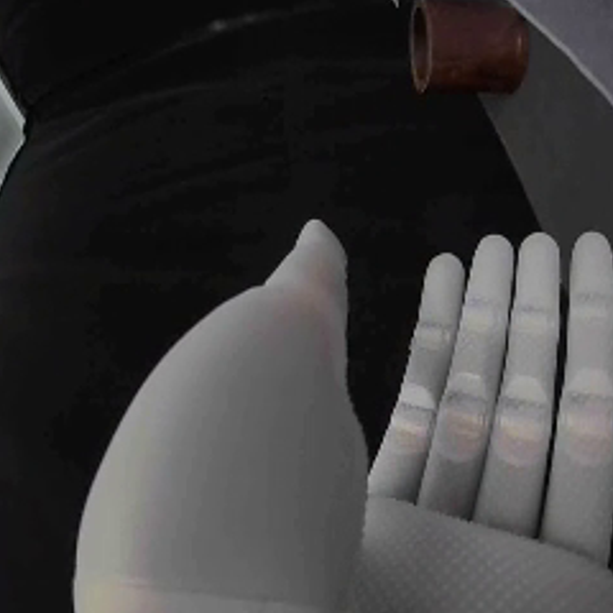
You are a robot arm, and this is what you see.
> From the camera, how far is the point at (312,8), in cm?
The depth is 112.0 cm.
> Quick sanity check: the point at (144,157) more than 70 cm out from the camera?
yes
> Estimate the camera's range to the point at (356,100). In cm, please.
94.1 cm from the camera.
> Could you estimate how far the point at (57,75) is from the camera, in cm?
Looks like 121.7 cm.
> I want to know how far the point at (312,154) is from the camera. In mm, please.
The camera is 884 mm from the point at (312,154).
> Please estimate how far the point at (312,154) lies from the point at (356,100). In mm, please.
Around 211 mm.
